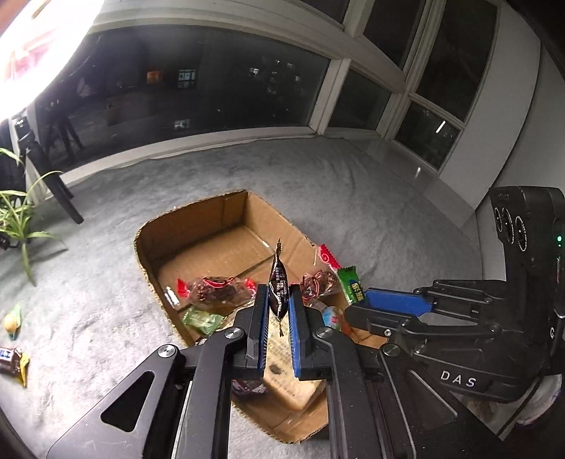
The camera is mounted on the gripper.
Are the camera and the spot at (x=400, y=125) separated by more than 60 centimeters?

yes

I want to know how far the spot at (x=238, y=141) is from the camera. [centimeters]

55.4 centimeters

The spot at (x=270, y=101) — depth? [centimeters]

56.7 centimeters

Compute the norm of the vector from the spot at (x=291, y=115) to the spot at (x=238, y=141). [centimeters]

24.3 centimeters

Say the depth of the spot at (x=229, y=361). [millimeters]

67 millimeters

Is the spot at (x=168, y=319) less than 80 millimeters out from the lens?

no

